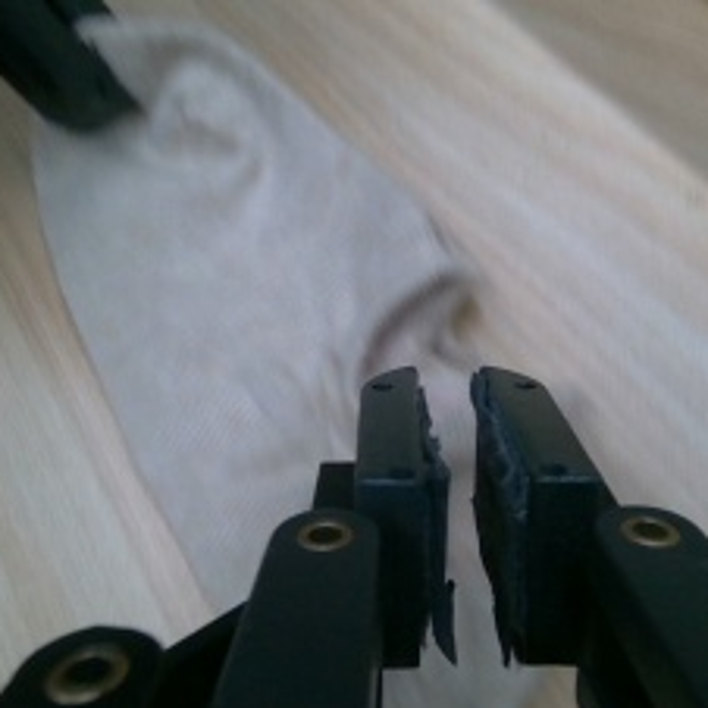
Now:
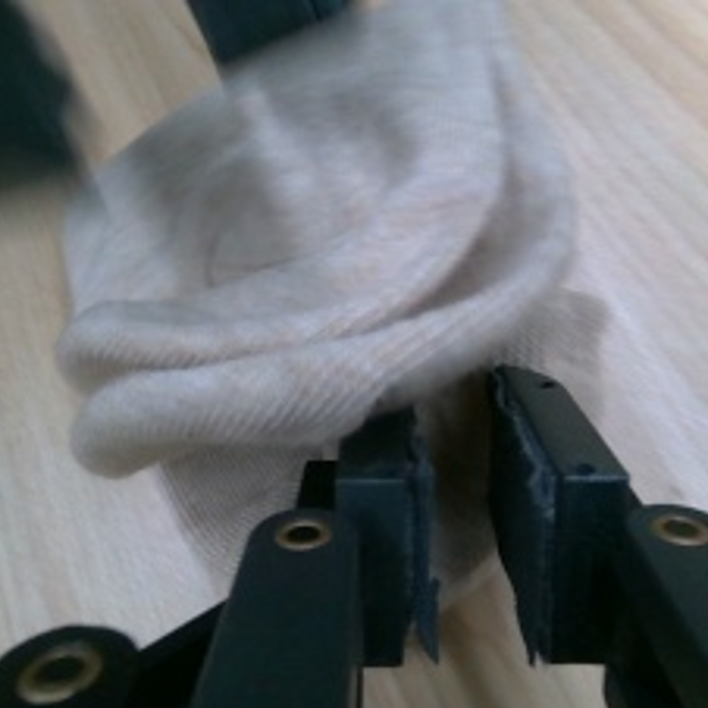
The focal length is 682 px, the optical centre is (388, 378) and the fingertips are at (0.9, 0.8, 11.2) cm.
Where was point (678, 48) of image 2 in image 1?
[431, 42]
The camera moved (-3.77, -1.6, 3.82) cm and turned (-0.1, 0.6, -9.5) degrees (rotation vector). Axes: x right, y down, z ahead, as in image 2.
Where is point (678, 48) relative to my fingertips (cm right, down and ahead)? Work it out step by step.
Match in image 1: (431, 42)
Lens distortion: small
Without the rotation = (431, 42) rotated by (0.1, -0.6, 9.5) degrees = (479, 52)
Parallax in x = 479 - 678 = -199 px
Pixels from centre = 479 - 388 = 91 px
Depth = (focal length * move right - pixels from centre * move ahead) / parallax = (682 * (-3.77) - 91 * 3.82) / (-199) = (-2571.14 - 347.62) / (-199) = -2918.76 / (-199) = 14.7 cm
Right of the camera = (x - centre x) * depth / focal length = (678 - 388) * 14.7 / 682 = 6.3 cm
Down from the camera = (y - centre y) * depth / focal length = (48 - 378) * 14.7 / 682 = -7.1 cm
Offset = (right, down, depth) - fingertips = (6.3, -7.1, 14.7) - (0.9, 0.8, 11.2) = (5.4, -7.9, 3.5) cm
Between the fingers? no
